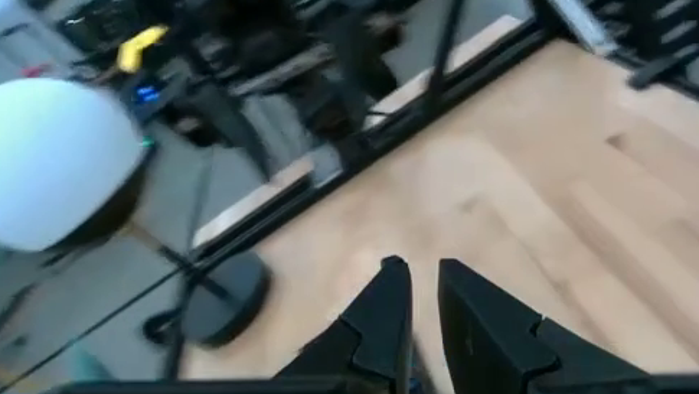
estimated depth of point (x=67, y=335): 131.0in
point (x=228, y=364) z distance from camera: 24.6in
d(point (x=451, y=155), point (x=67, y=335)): 139.7in
